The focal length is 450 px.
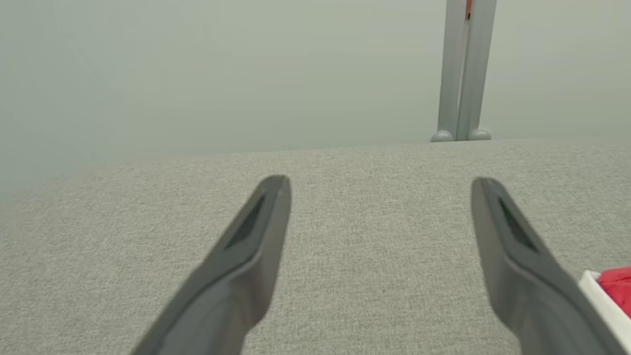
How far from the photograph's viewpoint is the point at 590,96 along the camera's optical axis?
2.416 ft

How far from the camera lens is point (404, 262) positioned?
0.299 metres

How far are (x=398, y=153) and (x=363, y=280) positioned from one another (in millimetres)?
184

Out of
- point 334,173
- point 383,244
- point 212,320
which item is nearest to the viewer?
point 212,320

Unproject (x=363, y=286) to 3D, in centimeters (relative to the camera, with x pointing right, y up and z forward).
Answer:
(3.1, -6.9, 28.5)

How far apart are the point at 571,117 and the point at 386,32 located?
0.374 metres

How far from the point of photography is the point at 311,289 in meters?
0.287

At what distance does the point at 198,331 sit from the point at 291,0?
0.664 meters

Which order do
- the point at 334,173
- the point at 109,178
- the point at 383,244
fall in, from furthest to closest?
1. the point at 109,178
2. the point at 334,173
3. the point at 383,244

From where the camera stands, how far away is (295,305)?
10.94 inches

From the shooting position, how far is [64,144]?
31.18 inches

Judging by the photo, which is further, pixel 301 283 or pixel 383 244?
pixel 383 244

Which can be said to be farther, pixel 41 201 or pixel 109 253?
pixel 41 201

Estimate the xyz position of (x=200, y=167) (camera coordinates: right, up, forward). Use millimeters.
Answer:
(-109, 10, 450)

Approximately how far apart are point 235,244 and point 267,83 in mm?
671

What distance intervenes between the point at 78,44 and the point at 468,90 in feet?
2.018

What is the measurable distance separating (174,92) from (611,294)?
2.241 ft

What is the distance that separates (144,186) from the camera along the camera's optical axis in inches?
16.79

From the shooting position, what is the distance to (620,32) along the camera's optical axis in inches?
26.66

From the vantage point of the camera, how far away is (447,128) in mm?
775

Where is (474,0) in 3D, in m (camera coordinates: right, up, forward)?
(0.245, 0.274, 0.662)

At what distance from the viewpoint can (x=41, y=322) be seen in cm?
29.2

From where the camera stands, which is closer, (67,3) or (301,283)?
(301,283)
